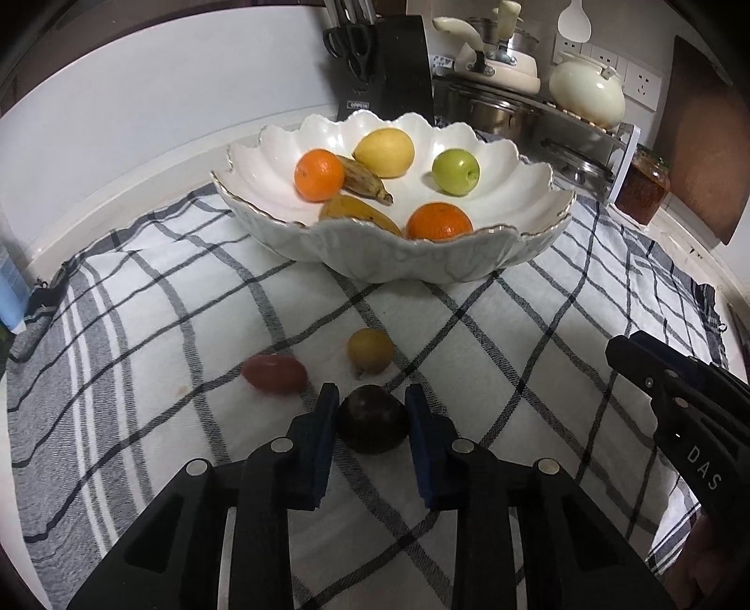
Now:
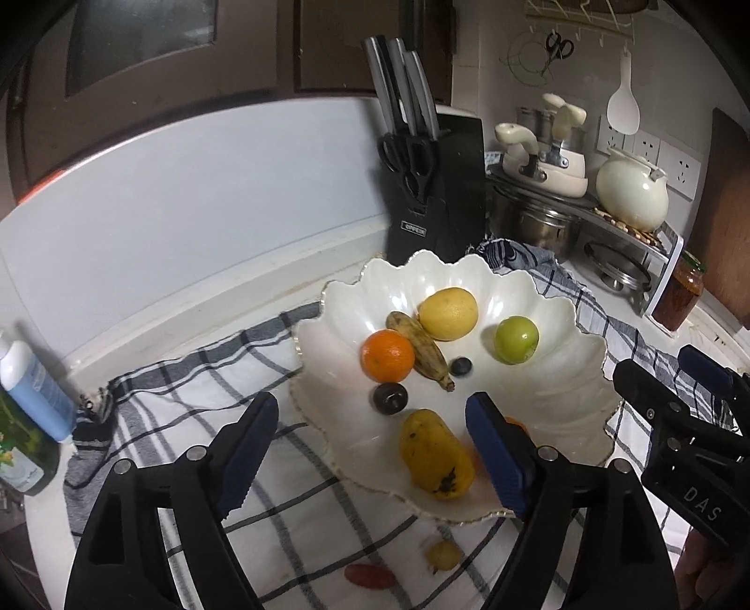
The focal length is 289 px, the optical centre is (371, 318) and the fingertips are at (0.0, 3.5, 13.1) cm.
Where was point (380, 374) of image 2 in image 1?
[312, 189]
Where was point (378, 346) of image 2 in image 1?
[308, 162]
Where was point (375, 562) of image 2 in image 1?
[284, 357]
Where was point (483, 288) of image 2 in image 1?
[422, 139]
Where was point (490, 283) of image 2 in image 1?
[430, 135]
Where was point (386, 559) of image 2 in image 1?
[300, 357]
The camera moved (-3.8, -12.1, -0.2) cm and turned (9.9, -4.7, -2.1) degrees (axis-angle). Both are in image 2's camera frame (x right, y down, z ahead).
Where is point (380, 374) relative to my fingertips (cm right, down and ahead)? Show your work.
Same point in image 1: (312, 189)
Lens distortion: too large to triangulate
Depth ≈ 24.7 cm
Right of the camera = (x - centre x) · depth / focal length = (380 - 371) · 24.7 / 289 = 0.8 cm
Down from the camera = (y - centre y) · depth / focal length = (374 - 318) · 24.7 / 289 = 4.8 cm
From the fingertips = (right, down, depth) - fingertips = (0.8, 4.8, 24.7) - (0.0, 3.5, 13.1) = (0.8, 1.3, 11.6) cm
Between the fingers? no
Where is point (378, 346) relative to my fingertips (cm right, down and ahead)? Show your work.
Same point in image 1: (308, 162)
Lens distortion: too large to triangulate
Depth ≈ 24.4 cm
Right of the camera = (x - centre x) · depth / focal length = (378 - 371) · 24.4 / 289 = 0.6 cm
Down from the camera = (y - centre y) · depth / focal length = (346 - 318) · 24.4 / 289 = 2.4 cm
From the fingertips = (right, down, depth) - fingertips = (0.6, 2.4, 24.4) - (0.0, 3.5, 13.1) = (0.6, -1.1, 11.3) cm
Between the fingers? no
